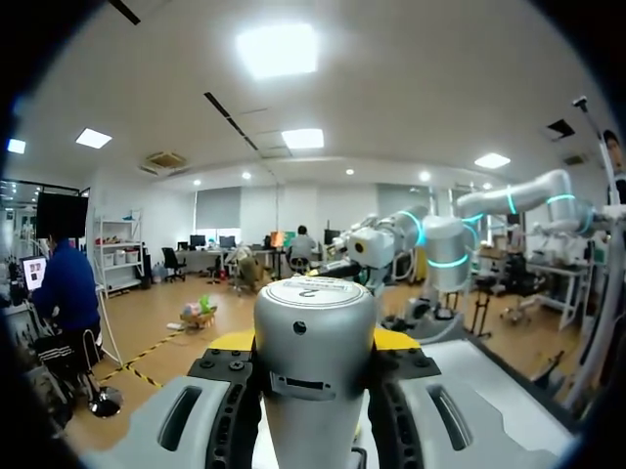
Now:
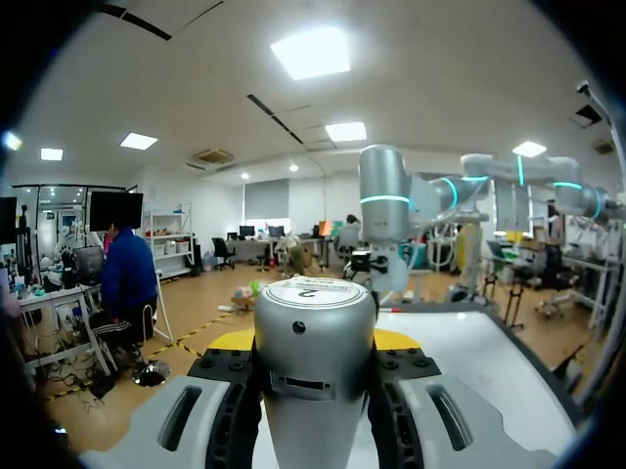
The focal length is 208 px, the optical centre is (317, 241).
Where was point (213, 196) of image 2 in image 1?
[164, 203]
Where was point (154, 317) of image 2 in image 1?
[96, 341]
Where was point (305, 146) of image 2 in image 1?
[260, 152]
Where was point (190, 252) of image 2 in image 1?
[139, 263]
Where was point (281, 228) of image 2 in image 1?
[232, 238]
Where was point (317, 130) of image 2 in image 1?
[273, 135]
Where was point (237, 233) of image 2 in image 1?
[187, 242]
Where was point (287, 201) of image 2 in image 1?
[238, 210]
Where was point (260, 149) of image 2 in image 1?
[214, 153]
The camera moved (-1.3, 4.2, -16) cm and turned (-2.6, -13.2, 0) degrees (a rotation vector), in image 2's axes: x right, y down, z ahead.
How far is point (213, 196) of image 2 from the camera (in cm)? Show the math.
In image 1: (164, 203)
Lens distortion: too large to triangulate
Estimated depth ≈ 502.6 cm
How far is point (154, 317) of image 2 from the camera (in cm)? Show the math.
In image 1: (96, 341)
Lens distortion: too large to triangulate
Estimated depth ≈ 104.2 cm
